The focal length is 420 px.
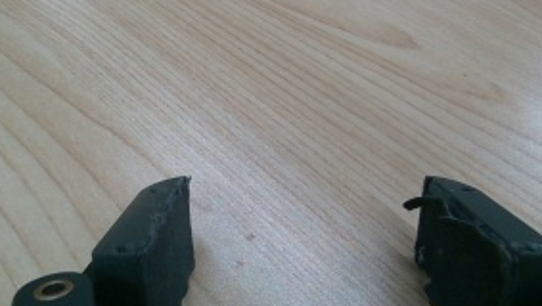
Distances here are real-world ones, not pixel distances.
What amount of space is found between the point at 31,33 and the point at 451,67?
0.151 metres

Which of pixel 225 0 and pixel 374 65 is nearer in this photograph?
pixel 374 65

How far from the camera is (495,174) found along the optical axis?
0.121 meters

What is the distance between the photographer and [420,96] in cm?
13.8

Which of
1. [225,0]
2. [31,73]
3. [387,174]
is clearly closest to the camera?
[387,174]

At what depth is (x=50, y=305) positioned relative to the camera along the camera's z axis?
0.188 ft

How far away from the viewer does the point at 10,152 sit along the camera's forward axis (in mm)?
126

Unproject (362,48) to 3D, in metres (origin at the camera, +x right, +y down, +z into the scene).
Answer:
(0.033, -0.037, 0.151)

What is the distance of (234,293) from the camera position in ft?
0.333

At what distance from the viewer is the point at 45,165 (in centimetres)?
12.3

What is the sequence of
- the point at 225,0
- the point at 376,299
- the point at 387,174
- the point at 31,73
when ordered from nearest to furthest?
1. the point at 376,299
2. the point at 387,174
3. the point at 31,73
4. the point at 225,0

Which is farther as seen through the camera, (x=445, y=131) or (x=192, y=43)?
(x=192, y=43)

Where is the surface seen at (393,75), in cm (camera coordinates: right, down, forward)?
(4.2, -2.6, 14.4)

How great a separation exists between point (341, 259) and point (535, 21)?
4.85 inches

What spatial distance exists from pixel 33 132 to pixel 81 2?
6.4 cm

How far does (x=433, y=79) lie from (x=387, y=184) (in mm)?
46

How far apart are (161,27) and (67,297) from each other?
12.0 centimetres

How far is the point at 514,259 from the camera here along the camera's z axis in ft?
0.206

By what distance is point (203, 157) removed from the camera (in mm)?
125

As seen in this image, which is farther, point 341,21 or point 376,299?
point 341,21

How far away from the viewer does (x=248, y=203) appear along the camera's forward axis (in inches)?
4.56

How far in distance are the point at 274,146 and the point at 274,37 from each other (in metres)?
0.049

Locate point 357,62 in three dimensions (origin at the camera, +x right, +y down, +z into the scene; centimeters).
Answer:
(3.0, -3.1, 14.7)
